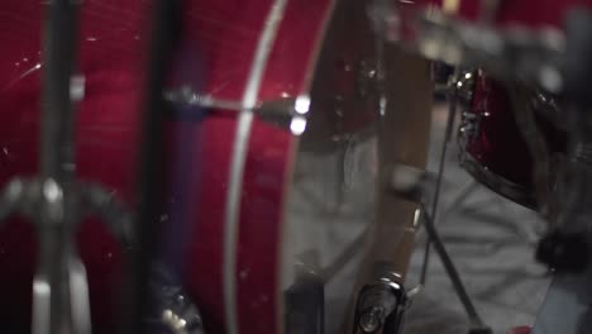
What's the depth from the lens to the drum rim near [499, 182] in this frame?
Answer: 1892 mm
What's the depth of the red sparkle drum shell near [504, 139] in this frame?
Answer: 1853 mm
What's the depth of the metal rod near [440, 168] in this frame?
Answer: 1785 mm
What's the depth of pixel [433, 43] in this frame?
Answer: 1155 mm
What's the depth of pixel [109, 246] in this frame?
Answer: 1492 mm
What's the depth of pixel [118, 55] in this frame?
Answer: 1486 mm
